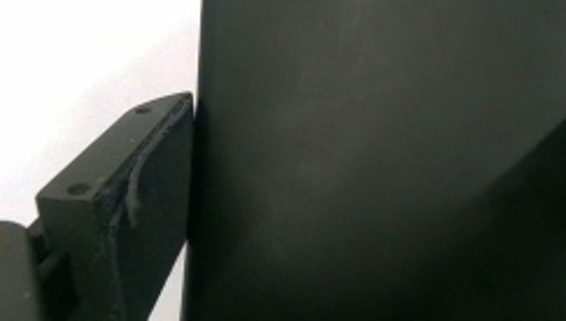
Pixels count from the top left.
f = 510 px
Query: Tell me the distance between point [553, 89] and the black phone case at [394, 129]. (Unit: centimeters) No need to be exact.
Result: 3 centimetres.
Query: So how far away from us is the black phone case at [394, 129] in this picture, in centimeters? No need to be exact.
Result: 9 centimetres.
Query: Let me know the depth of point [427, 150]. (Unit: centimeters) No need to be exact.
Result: 8 centimetres.
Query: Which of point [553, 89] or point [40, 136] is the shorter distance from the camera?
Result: Point [553, 89].
